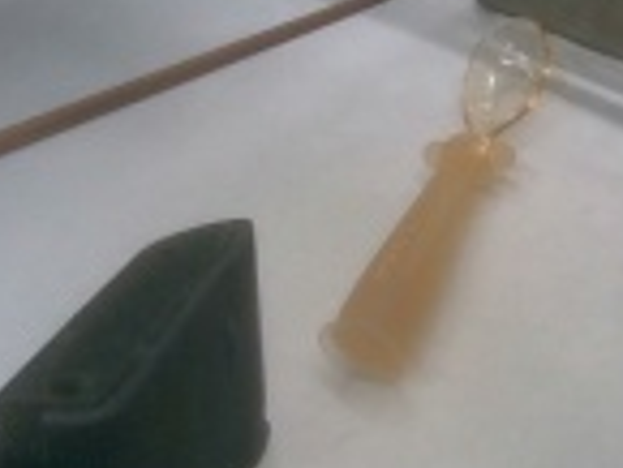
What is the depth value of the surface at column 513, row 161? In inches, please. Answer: 10.4 inches
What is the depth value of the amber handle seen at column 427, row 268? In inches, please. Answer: 9.2 inches
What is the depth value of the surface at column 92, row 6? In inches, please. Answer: 16.1 inches
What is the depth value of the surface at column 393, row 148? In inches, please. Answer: 11.3 inches
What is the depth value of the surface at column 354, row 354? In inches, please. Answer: 8.7 inches
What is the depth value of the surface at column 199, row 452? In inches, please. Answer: 3.4 inches
